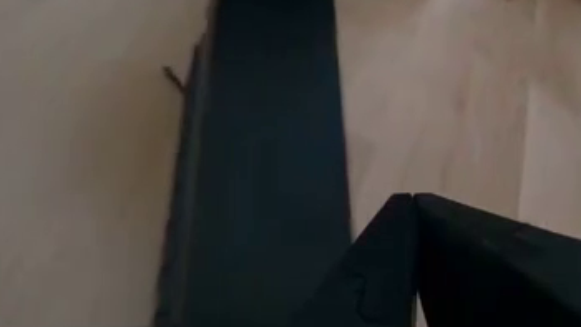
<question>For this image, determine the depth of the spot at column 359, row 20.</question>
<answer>about 12.8 in</answer>
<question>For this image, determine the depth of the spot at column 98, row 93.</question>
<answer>about 9.6 in</answer>
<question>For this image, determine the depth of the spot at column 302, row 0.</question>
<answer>about 7.8 in</answer>
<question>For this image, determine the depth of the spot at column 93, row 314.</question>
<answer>about 7.7 in</answer>
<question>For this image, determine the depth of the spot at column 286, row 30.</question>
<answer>about 7.4 in</answer>
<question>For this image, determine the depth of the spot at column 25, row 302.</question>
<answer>about 7.6 in</answer>
